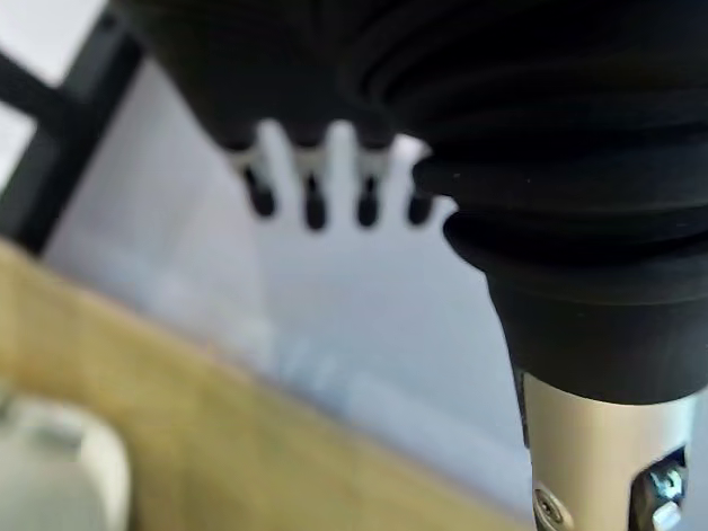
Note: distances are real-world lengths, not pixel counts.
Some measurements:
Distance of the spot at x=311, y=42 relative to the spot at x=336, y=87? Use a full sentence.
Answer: As the crow flies, the spot at x=336, y=87 to the spot at x=311, y=42 is 1.2 centimeters.
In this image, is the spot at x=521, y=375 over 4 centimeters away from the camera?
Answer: Yes.
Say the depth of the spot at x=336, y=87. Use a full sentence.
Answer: The depth of the spot at x=336, y=87 is 8.2 centimeters.
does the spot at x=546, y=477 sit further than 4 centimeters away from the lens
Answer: Yes.
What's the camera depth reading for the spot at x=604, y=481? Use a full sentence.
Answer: In this image, the depth of the spot at x=604, y=481 is roughly 7.3 centimeters.
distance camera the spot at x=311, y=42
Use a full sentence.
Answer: The scene depth at the spot at x=311, y=42 is 7.0 centimeters.
